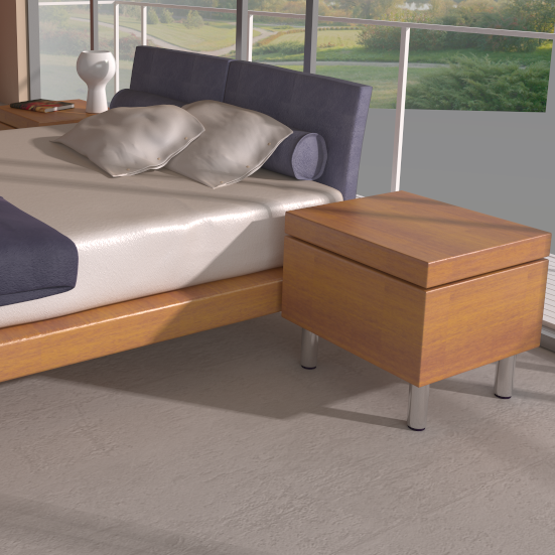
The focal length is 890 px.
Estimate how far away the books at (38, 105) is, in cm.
519.4
